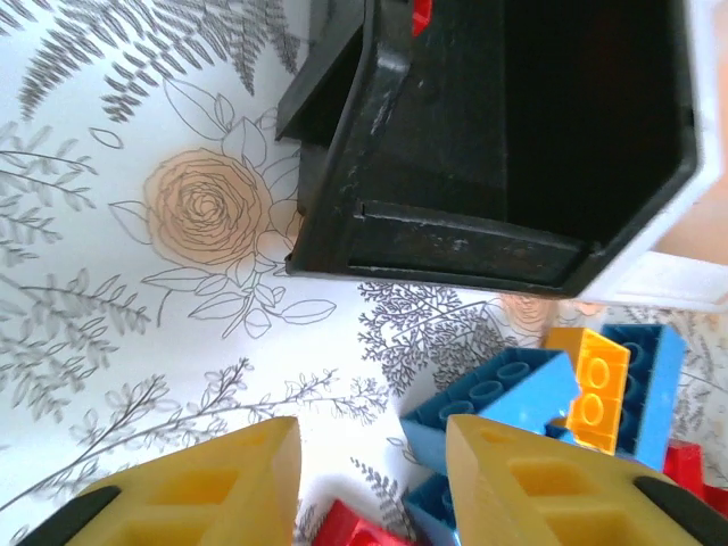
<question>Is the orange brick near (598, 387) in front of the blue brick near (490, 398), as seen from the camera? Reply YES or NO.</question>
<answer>NO</answer>
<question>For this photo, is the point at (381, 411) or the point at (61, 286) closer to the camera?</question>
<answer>Pretty sure it's the point at (61, 286).</answer>
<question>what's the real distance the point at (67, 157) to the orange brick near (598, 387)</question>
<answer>The distance is about 216 millimeters.</answer>
